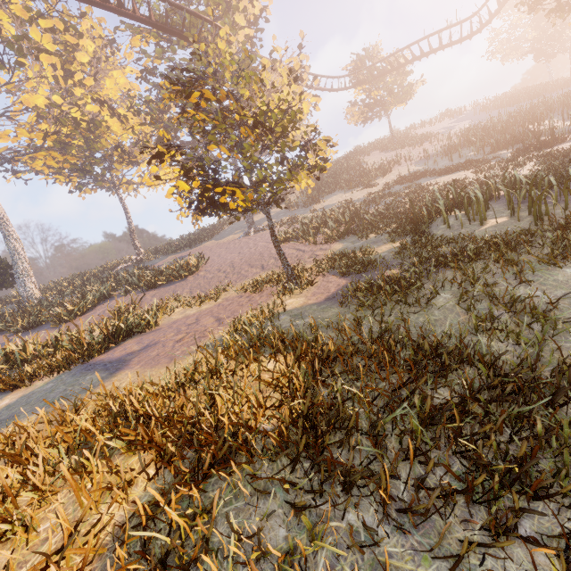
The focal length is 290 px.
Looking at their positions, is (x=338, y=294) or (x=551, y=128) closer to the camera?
(x=338, y=294)

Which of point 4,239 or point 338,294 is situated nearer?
point 338,294

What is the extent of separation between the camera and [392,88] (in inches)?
1403

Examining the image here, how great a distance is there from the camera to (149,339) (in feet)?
28.2

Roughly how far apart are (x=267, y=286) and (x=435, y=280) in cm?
672

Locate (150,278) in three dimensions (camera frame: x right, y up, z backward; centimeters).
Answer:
(-755, 37, -1595)

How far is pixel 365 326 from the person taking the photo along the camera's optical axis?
5.00 meters

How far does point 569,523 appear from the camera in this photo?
216 cm

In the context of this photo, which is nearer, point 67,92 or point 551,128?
point 551,128

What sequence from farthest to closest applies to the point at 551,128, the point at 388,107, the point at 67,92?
the point at 388,107 > the point at 67,92 > the point at 551,128

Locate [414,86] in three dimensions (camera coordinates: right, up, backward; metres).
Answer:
(16.09, 24.77, -35.62)

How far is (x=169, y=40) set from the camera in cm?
2100

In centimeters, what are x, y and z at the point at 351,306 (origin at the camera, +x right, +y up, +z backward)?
(139, -44, -597)

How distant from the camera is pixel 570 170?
805cm

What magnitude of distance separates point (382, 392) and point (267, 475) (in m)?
1.74

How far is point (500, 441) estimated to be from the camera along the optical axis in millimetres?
2639

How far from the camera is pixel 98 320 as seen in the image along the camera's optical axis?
45.4 feet

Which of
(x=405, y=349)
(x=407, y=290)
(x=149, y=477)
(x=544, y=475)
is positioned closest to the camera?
(x=544, y=475)

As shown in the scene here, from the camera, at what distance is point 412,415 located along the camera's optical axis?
9.69 feet

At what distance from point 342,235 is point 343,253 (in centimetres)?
324

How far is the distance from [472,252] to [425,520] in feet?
19.1

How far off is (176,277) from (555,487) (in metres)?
16.3

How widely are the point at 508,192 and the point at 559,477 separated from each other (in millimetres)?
9283
